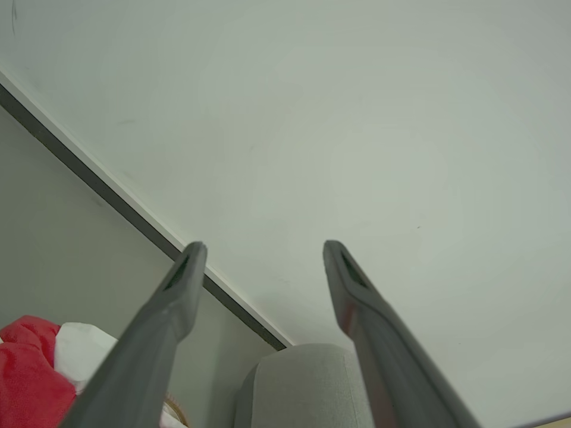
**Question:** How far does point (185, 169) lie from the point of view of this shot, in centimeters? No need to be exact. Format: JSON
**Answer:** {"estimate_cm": 66}

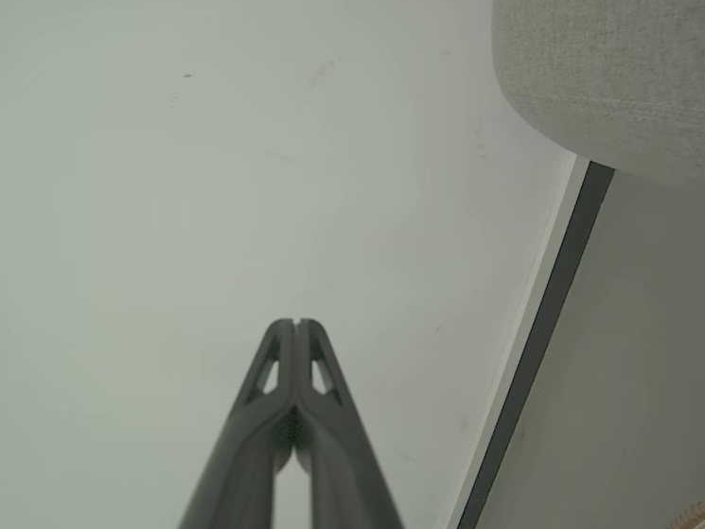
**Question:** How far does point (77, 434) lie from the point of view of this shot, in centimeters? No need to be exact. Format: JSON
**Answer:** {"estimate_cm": 72}

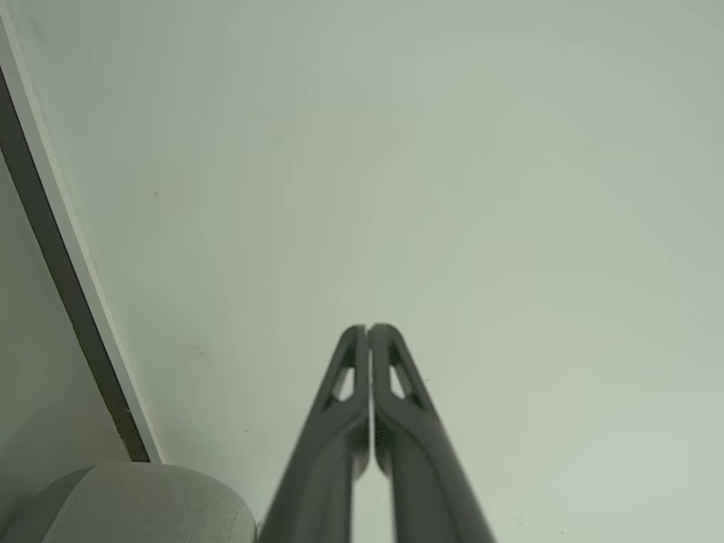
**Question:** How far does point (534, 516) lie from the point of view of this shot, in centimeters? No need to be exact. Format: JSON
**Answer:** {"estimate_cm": 98}

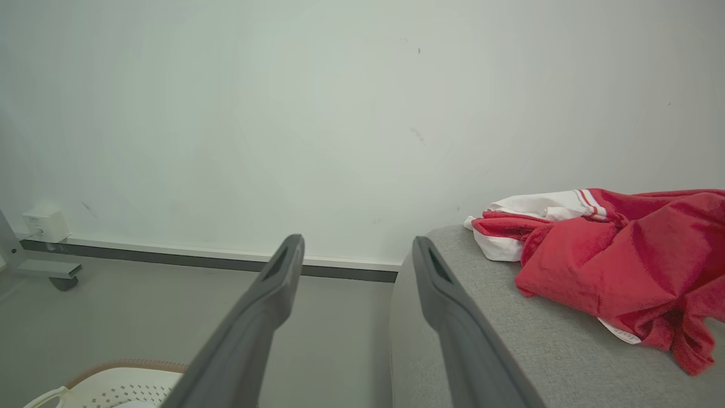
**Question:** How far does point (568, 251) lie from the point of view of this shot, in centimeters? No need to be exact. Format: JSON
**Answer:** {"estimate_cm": 26}

